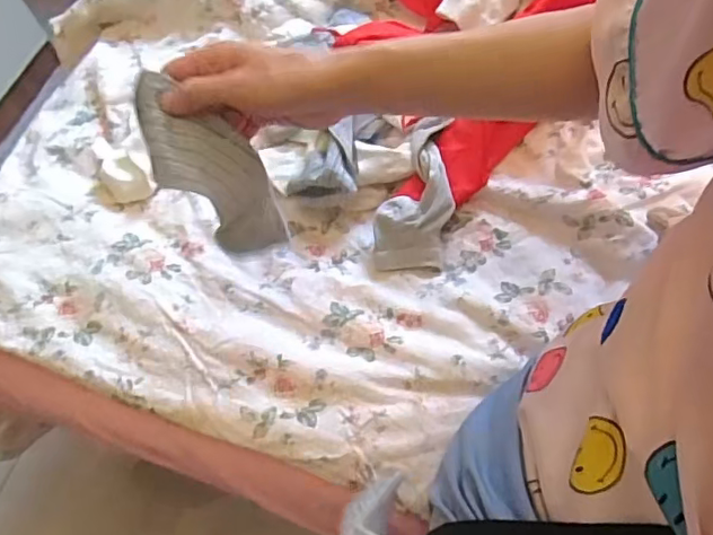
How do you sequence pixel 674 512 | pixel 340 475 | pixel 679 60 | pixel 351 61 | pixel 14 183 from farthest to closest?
1. pixel 14 183
2. pixel 340 475
3. pixel 351 61
4. pixel 674 512
5. pixel 679 60

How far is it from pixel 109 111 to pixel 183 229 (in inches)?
8.03

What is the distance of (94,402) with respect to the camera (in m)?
0.61

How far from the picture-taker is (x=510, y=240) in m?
0.62

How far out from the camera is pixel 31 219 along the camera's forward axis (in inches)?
27.32

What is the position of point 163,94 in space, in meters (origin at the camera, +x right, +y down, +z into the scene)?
(-0.132, -0.118, 0.435)

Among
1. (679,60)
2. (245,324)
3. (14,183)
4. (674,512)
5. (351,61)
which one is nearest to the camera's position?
(679,60)

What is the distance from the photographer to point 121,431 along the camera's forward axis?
609 millimetres

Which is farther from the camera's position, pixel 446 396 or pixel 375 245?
pixel 375 245

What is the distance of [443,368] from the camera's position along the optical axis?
0.57m

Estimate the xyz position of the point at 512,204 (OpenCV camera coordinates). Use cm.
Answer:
(15.9, -6.4, 62.9)

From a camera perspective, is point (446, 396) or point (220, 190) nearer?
point (220, 190)

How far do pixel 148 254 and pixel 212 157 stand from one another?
0.825 feet

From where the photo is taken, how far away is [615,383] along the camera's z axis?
37.0cm

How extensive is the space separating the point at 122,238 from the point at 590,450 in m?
0.49

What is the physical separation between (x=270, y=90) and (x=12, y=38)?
1.39 m

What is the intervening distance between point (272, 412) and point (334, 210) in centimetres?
21.4

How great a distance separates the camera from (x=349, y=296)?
0.61 m

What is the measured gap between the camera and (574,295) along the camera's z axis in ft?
1.93

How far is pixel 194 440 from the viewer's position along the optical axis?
0.59 m

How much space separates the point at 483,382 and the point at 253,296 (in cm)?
23.3

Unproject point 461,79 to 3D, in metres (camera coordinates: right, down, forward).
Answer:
(0.073, -0.129, 0.424)

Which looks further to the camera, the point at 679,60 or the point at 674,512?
the point at 674,512
